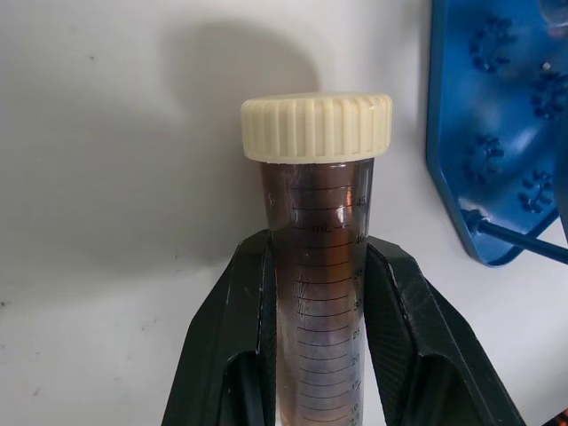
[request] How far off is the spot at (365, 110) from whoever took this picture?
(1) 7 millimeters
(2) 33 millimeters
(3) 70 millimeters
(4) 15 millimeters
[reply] 3
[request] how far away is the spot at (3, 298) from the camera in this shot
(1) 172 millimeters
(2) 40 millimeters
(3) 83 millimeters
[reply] 3
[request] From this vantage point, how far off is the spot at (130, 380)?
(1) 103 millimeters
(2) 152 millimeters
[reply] 1
